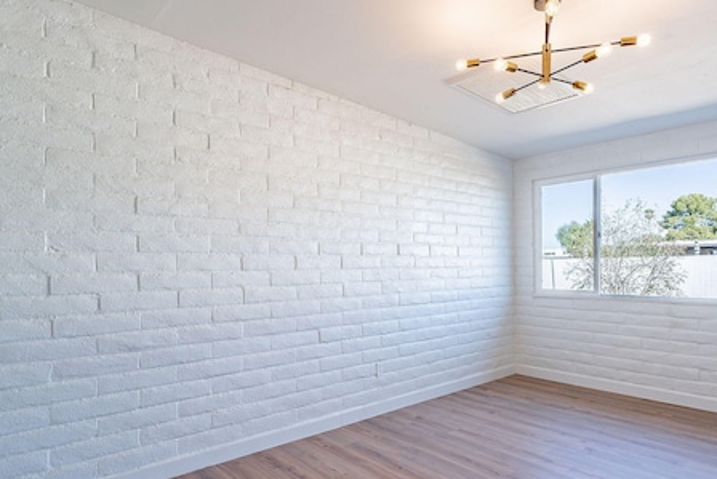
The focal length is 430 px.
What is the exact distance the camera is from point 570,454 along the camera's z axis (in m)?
2.73

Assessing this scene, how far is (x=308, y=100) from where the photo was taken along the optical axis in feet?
10.4

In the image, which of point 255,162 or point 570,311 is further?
point 570,311

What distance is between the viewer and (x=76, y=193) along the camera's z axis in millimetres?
2203

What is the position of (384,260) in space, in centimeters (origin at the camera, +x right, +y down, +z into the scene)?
(22, 18, 360)

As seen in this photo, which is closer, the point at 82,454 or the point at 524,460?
the point at 82,454

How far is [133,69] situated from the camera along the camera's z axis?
243cm

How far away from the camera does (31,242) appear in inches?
81.4

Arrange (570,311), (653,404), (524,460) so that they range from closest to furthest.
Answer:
(524,460), (653,404), (570,311)

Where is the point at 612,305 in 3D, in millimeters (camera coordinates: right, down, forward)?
(2472, 649, 4202)

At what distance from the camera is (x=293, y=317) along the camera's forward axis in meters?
3.01

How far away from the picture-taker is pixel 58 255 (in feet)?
7.00

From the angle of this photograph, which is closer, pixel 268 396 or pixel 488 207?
pixel 268 396

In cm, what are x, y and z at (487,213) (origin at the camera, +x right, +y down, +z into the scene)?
(138, -26, 466)

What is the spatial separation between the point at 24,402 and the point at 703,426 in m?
4.38

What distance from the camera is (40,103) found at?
2.13m

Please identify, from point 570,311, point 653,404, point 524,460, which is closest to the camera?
point 524,460

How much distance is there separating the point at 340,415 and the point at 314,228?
143 centimetres

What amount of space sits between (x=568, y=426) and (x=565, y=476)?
0.86 meters

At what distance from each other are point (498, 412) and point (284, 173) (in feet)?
8.47

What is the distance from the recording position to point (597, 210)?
4.46m

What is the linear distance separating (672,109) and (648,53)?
111cm

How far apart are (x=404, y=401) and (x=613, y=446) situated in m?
1.56
